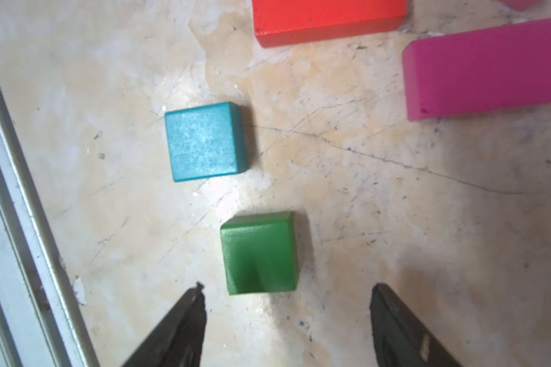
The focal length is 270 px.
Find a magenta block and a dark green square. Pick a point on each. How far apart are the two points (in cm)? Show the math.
Magenta block: at (497, 67), depth: about 10.2 cm
Dark green square: at (258, 252), depth: about 11.6 cm
Gap across the image: about 11.5 cm
Depth gap = 11.6 - 10.2 = 1.4 cm
Distance = sqrt(gap across the image^2 + depth gap^2) = sqrt(11.5^2 + 1.4^2) = 11.6 cm
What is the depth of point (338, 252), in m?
0.126
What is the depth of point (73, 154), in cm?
14.4
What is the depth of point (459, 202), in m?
0.119
